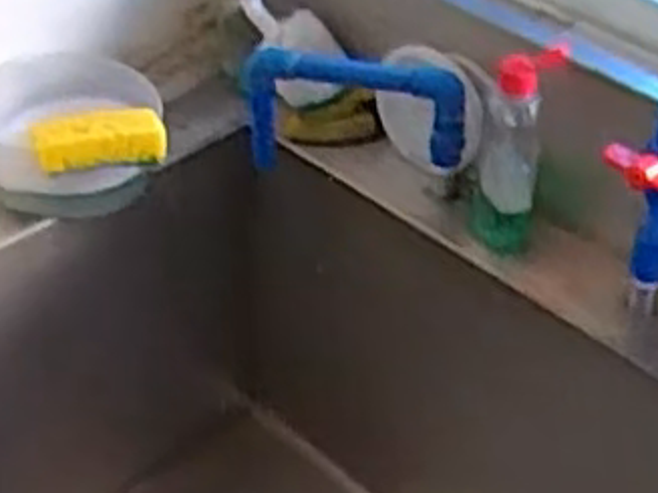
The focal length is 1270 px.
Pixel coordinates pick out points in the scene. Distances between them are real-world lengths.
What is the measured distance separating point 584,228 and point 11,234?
18.36 inches

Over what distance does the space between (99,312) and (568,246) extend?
18.97 inches

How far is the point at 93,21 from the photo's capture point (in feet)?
4.03

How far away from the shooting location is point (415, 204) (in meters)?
1.08

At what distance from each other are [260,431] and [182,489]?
10.0cm

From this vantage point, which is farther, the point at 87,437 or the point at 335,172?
the point at 87,437

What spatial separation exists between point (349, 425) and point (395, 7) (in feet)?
1.35

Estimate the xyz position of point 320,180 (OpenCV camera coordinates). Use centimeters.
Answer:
(-0.7, -5.8, 111.1)

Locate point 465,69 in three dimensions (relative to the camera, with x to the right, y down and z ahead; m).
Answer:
(0.108, -0.140, 1.021)

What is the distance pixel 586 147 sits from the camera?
97.3cm

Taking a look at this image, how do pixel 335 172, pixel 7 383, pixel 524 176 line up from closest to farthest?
pixel 524 176 → pixel 335 172 → pixel 7 383

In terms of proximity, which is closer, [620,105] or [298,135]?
[620,105]

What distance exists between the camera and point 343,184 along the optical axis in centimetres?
110.3

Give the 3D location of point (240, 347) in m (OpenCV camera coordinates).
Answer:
(-0.087, 0.099, 1.247)

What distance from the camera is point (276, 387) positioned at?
125.2cm

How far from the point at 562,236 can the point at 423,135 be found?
16.2cm

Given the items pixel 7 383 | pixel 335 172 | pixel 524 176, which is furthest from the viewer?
pixel 7 383

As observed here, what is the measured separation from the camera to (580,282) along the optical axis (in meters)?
0.99

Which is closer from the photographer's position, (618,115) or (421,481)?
(618,115)

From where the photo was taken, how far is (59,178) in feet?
3.36

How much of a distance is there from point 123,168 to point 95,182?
0.03m

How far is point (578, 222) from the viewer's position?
3.353 ft

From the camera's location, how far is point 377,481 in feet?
4.07
